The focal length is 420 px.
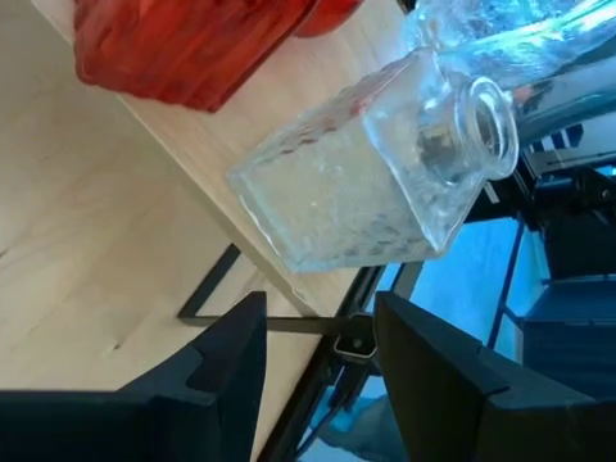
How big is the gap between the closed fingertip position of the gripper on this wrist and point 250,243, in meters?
0.061

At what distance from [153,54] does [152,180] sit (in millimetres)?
179

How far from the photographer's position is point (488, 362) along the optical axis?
0.069m

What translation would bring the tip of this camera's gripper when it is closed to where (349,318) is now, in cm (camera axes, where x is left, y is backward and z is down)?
(-1.4, -5.9, 1.5)

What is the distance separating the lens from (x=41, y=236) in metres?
0.234

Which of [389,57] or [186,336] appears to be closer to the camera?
[389,57]

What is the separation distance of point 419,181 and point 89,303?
21.5 cm

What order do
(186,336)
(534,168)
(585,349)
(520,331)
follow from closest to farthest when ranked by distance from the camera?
(186,336), (534,168), (585,349), (520,331)

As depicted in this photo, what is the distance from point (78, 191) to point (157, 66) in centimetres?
16.2

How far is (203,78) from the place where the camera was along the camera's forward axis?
0.137 metres

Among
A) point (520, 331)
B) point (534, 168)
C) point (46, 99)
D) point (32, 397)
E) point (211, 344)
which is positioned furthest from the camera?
point (520, 331)

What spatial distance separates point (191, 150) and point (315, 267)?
6.7 centimetres

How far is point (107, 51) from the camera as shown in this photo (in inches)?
4.55

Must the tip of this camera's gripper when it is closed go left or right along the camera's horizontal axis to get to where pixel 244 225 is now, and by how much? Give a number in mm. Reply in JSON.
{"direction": "left", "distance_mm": 28}

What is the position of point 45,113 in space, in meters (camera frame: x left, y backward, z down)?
(0.162, -0.245, -0.073)

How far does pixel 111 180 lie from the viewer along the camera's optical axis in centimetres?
26.7

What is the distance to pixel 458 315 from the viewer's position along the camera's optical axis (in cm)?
213.9

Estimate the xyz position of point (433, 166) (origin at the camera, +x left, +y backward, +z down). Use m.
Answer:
(-0.037, -0.128, -0.019)

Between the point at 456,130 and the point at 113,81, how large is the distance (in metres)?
0.106

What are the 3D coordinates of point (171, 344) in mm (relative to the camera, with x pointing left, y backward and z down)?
(94, -279, 78)

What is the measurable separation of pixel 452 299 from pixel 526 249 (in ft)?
3.436

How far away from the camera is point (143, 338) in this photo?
267mm

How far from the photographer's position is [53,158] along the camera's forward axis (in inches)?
9.65

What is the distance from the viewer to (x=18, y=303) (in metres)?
0.222

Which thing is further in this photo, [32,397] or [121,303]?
[121,303]

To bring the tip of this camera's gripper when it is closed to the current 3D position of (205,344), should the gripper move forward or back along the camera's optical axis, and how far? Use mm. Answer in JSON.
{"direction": "back", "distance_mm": 37}

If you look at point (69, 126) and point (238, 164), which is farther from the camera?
point (69, 126)
